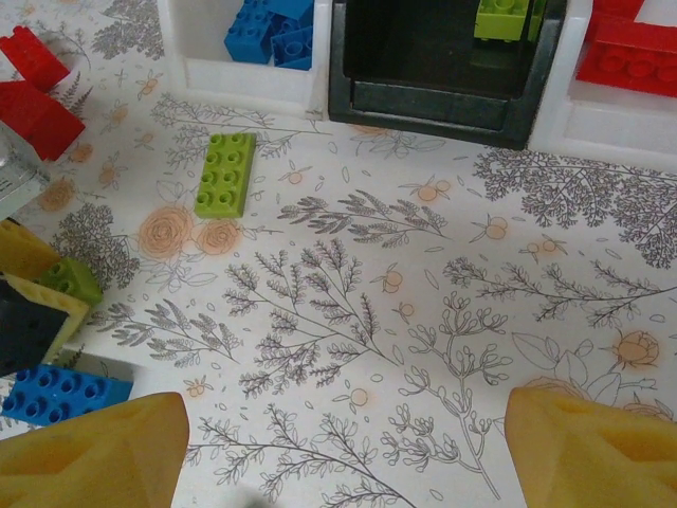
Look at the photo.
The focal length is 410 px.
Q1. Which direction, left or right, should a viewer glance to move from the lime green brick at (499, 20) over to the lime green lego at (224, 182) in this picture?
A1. left

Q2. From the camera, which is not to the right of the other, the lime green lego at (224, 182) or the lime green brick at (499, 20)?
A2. the lime green lego

